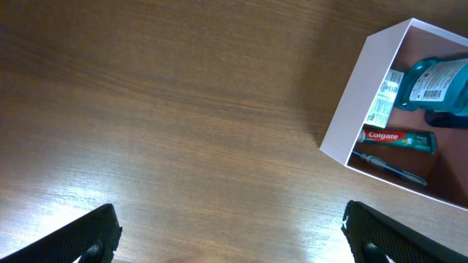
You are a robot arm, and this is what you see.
[request] In which lateral direction, left or right, does the teal bottle sit relative to the gripper?
[reply] Right
[request] To grab the toothpaste tube, do I steer left or right?
[reply] Right
[request] How far off is the toothbrush from the hand's fingertips? [mm]
[reply] 367 millimetres
